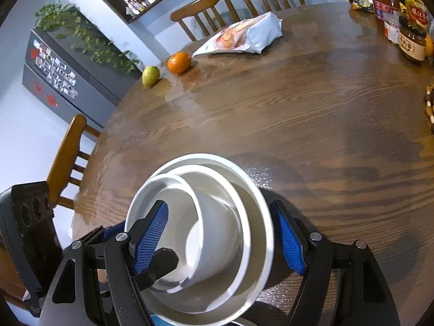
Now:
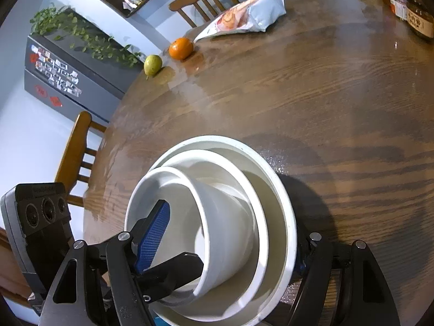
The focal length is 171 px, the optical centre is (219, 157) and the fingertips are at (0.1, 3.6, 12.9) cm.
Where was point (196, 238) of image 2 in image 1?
[187, 238]
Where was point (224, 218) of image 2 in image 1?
[216, 222]
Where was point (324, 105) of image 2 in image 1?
[308, 129]
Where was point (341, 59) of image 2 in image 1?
[328, 85]
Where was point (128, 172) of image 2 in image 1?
[122, 179]
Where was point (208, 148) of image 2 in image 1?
[203, 164]
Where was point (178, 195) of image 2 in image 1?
[176, 197]
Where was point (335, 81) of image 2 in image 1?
[320, 106]
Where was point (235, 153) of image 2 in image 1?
[225, 170]
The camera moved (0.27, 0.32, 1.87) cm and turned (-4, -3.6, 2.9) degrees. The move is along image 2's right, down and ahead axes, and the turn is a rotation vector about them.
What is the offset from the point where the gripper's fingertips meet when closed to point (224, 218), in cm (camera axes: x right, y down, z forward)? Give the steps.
Match in image 1: (216, 222)
Lens distortion: small
Corrected for the turn = (216, 222) rotated by (4, 3.6, -2.9) degrees = (230, 209)
Shift in y = 209 - 218 = -9 px, too small to triangulate
Depth ~ 8.6 cm
Right of the camera = (x - centre x) * depth / focal length = (224 - 219) * 8.6 / 171 = 0.3 cm
Down from the camera = (y - centre y) * depth / focal length = (218 - 157) * 8.6 / 171 = 3.1 cm
From the fingertips = (right, down, depth) - fingertips = (0.3, 3.1, 8.6) - (0.1, 3.6, 12.9) = (0.2, -0.5, -4.3) cm
Would the fingertips close on that exact spot? maybe
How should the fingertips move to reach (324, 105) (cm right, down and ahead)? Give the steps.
Match in image 1: (308, 129)
Lens distortion: too large to triangulate
Depth ~ 13.1 cm
Right of the camera ~ 9.7 cm
Down from the camera ~ -4.7 cm
From the fingertips = (right, down, depth) - fingertips = (9.7, -4.7, 13.1) - (0.1, 3.6, 12.9) = (9.6, -8.3, 0.2) cm
Would the fingertips close on that exact spot? no
